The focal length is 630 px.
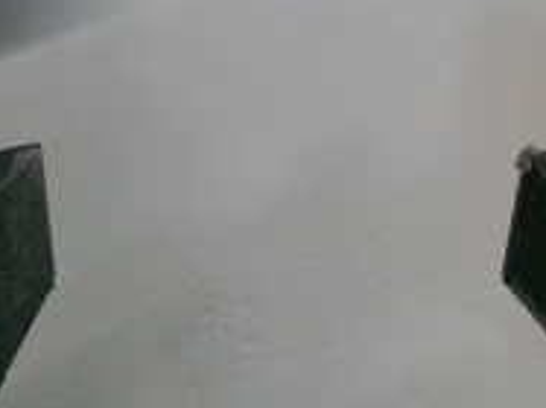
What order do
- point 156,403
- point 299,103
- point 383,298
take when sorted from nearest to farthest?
point 156,403 < point 383,298 < point 299,103

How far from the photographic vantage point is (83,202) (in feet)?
0.505

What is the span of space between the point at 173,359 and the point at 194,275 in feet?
0.068

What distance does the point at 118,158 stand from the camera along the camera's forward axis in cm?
16.1

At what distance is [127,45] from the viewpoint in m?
0.177

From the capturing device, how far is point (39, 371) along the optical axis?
13.5 centimetres

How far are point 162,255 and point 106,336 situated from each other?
0.92 inches

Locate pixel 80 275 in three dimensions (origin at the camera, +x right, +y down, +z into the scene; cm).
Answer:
(-4.5, 1.7, 14.6)

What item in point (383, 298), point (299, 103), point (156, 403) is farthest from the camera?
point (299, 103)

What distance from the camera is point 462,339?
15.7cm

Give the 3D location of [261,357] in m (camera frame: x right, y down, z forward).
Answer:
(-0.003, 0.035, 0.145)

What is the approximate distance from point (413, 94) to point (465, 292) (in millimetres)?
60

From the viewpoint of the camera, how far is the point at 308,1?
0.644ft

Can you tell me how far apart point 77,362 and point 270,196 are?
62 mm

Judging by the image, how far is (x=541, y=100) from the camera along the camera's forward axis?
0.641ft

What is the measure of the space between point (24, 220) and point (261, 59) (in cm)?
10.4

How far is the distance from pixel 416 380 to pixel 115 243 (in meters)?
0.078

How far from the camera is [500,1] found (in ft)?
0.693

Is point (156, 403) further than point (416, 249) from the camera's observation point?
No

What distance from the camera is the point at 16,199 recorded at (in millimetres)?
92

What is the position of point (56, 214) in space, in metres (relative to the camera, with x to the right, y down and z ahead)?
(-0.053, 0.003, 0.152)

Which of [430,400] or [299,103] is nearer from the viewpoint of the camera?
[430,400]
